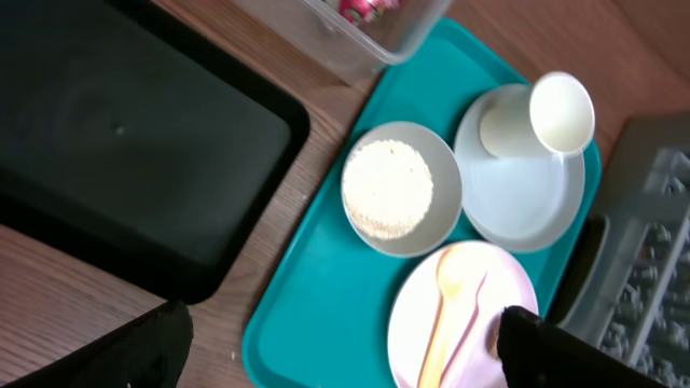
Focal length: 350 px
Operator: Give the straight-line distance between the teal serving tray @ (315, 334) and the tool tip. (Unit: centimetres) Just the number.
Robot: 25.8
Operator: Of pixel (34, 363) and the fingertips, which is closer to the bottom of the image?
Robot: Pixel (34, 363)
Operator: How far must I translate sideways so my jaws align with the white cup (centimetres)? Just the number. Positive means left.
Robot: -16.1
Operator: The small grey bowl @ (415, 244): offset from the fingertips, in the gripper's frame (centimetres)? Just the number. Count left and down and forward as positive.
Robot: [-6.7, 11.8, 21.0]
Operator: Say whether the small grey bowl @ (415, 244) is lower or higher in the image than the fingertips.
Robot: Higher
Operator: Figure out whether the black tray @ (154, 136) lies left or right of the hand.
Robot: left
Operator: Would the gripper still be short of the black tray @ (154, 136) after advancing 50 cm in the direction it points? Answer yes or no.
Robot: No
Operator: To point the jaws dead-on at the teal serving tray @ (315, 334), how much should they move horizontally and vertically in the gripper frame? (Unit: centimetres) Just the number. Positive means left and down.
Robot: [2.9, 19.3]
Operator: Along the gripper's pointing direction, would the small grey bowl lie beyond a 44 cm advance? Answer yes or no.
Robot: No
